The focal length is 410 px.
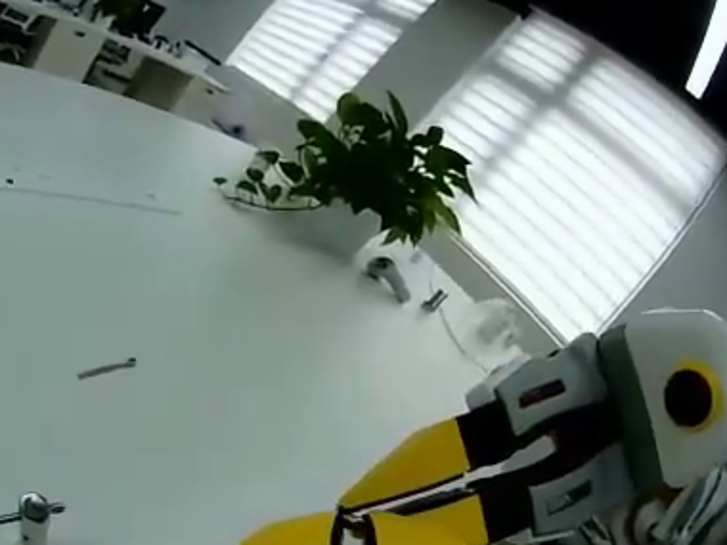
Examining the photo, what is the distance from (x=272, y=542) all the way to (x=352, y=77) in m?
3.366

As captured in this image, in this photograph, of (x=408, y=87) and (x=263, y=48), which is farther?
(x=263, y=48)

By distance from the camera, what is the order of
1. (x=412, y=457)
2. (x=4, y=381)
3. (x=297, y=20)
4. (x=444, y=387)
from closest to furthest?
(x=412, y=457)
(x=4, y=381)
(x=444, y=387)
(x=297, y=20)

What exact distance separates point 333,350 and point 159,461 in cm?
31.3

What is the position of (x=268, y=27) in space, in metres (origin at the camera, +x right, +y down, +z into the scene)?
(-0.900, -2.526, 3.507)

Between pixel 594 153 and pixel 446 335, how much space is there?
1948 millimetres

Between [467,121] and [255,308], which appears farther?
[467,121]

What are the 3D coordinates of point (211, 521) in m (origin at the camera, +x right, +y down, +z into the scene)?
(-0.095, 0.151, 0.204)

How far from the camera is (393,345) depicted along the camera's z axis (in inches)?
26.89

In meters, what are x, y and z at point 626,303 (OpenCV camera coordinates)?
(1.537, 0.117, 2.017)

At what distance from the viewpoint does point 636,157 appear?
2068 millimetres

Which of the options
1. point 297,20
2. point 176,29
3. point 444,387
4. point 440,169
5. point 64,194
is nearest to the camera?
point 64,194

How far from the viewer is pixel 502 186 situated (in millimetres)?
2417

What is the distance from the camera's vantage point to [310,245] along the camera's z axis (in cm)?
83.1

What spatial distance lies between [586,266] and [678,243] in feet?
2.074

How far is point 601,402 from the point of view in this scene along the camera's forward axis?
0.148 m

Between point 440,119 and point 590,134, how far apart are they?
1.006 m

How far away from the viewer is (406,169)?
32.87 inches

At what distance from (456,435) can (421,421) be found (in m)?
0.417

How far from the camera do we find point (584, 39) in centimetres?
221.7

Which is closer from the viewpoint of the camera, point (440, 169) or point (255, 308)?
point (255, 308)

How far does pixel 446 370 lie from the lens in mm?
784

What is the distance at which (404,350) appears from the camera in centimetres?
69.7
